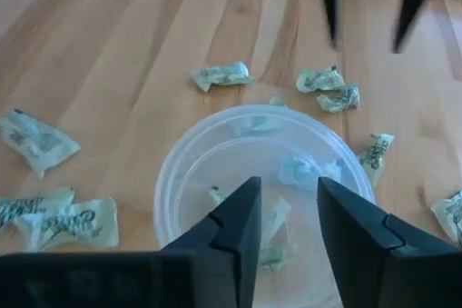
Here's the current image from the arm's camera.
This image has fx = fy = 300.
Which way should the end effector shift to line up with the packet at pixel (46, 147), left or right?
Pretty sure it's left.
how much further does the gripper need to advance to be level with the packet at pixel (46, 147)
It's 0.097 metres.
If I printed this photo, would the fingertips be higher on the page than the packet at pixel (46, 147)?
No.
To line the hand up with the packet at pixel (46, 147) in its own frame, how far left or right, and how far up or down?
You'd move 0.167 metres to the left and 0.020 metres down.
